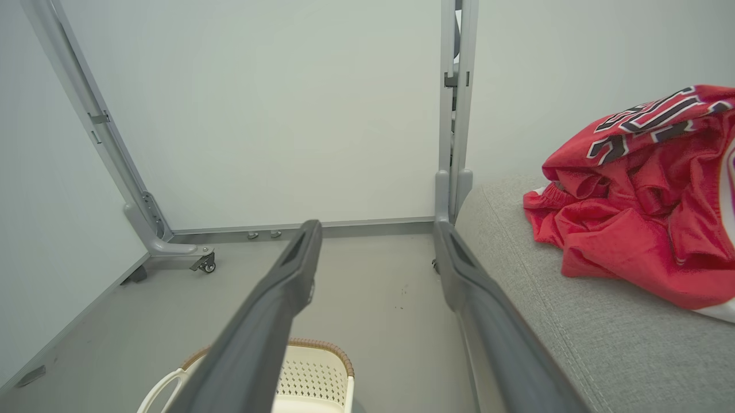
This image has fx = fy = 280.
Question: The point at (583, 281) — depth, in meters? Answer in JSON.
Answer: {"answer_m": 0.275}

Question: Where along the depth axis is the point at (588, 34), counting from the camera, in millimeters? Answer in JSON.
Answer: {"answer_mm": 624}

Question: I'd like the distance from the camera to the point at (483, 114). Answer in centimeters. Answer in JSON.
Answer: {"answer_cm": 72.8}

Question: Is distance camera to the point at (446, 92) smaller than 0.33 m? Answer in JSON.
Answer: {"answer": false}

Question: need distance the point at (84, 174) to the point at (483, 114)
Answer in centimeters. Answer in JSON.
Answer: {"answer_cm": 102.5}

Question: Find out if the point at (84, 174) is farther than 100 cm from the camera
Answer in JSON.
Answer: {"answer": false}

